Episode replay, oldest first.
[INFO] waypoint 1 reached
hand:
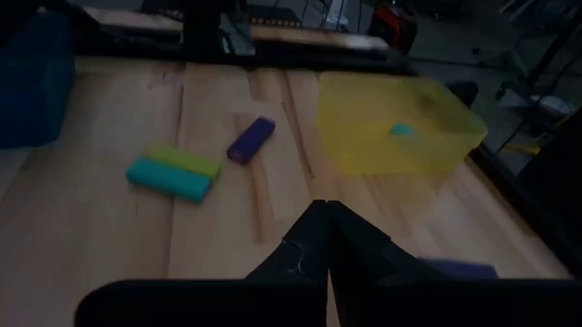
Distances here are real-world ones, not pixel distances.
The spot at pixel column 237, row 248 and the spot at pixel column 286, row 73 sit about 334mm from each other.
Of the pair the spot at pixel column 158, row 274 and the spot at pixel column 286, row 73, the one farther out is the spot at pixel column 286, row 73.
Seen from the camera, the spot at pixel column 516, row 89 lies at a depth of 2529mm.
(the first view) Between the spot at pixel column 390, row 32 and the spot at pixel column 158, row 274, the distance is 2650mm.
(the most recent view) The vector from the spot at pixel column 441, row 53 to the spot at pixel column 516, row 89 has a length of 854mm.
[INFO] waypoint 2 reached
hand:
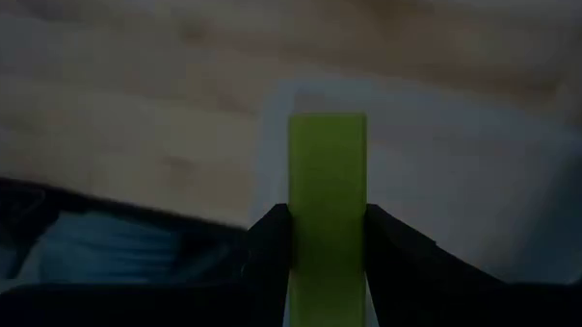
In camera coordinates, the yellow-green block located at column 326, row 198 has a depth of 92mm.
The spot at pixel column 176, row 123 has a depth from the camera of 238mm.
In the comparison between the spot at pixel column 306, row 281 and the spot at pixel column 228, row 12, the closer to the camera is the spot at pixel column 306, row 281.
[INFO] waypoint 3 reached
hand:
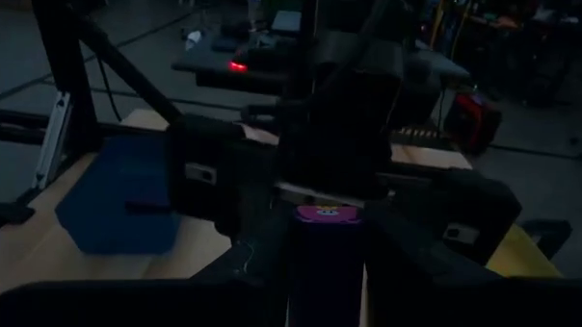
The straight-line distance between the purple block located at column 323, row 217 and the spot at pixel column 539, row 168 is 3090mm.
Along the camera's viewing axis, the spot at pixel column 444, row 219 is 155mm out.
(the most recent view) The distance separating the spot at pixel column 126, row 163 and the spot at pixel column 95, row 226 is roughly 161mm.
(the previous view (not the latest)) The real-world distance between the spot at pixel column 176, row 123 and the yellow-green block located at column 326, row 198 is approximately 180mm.
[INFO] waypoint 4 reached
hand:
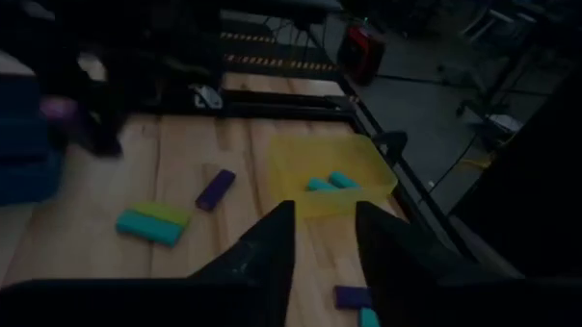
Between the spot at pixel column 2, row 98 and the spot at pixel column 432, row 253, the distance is 622mm.
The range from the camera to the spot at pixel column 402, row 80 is 3079mm.
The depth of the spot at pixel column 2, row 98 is 469mm.
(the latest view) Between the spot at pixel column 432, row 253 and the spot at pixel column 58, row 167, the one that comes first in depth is the spot at pixel column 432, row 253.
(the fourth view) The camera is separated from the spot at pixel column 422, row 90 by 3025mm.
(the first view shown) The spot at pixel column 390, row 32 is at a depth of 2470mm.
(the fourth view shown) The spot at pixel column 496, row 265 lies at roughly 1558mm from the camera.
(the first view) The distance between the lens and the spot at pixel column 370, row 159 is 349mm.
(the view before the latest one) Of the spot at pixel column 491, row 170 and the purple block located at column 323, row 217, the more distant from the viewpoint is the spot at pixel column 491, row 170.
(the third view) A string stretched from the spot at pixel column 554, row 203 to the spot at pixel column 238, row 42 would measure 2333mm.
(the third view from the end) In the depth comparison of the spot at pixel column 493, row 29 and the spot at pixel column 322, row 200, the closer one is the spot at pixel column 322, row 200.
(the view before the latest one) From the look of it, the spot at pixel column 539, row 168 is 2461mm from the camera.
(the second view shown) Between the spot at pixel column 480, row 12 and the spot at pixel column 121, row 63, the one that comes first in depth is the spot at pixel column 480, row 12.
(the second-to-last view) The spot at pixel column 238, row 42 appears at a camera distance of 994mm.
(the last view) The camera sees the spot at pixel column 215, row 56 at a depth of 236mm.
